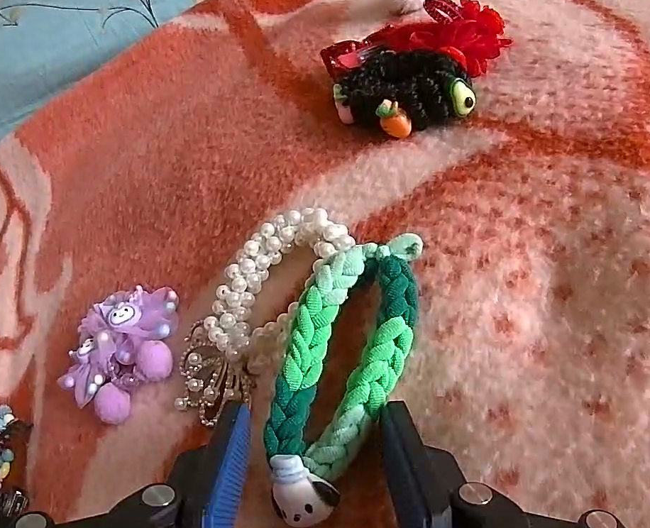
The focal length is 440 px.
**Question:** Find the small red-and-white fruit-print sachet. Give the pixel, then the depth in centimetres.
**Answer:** This photo doesn't show any small red-and-white fruit-print sachet.

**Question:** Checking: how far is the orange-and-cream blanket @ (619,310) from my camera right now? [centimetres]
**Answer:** about 10.5 cm

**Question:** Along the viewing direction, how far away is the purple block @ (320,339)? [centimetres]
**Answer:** I'd need a view that shows the purple block, and this one doesn't.

